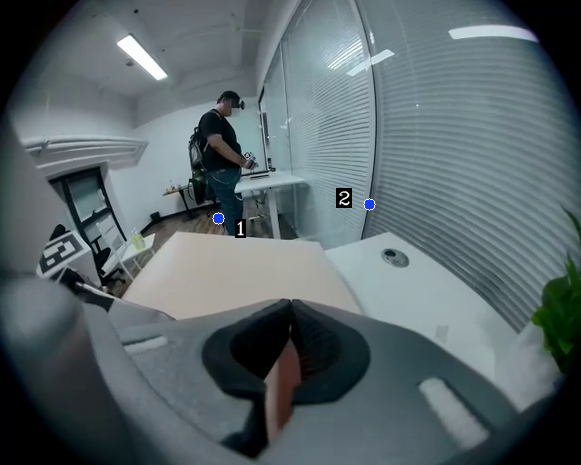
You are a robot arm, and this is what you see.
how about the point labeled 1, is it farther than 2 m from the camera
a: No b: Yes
b
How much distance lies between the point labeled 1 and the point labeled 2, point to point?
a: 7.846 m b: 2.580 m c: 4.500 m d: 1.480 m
b
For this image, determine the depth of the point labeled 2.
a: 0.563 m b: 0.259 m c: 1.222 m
a
